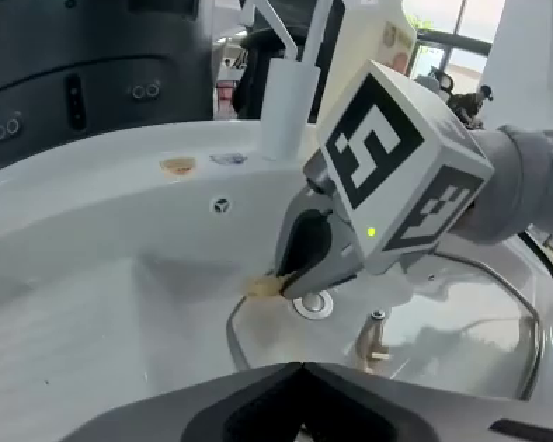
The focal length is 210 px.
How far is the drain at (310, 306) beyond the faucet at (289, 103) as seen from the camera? 47 millimeters
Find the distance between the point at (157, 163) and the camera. 218 millimeters
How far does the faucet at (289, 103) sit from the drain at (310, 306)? 258 millimeters
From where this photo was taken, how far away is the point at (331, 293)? 297 millimeters
